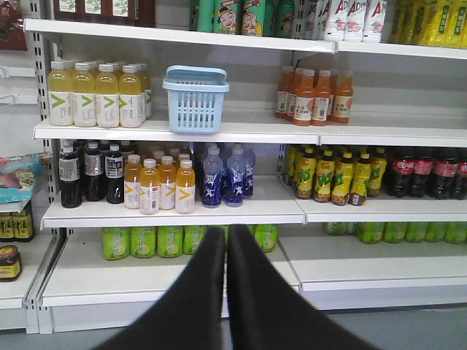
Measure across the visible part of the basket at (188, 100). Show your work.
Actual size ≈ 16.6 cm
Edge pixels: (167, 100), (223, 100)
Apparent size = 223 − 167 = 56 px
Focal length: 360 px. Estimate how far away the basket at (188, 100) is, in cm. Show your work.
Depth = focal length × actual size ÷ apparent size = 360 × 16.6 ÷ 56 = 106.7 cm
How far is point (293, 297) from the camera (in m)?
0.076
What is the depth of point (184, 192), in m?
1.207
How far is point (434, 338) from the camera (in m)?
1.322
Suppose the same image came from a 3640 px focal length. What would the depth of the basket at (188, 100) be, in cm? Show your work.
Depth = focal length × actual size ÷ apparent size = 3640 × 16.6 ÷ 56 = 1079.0 cm
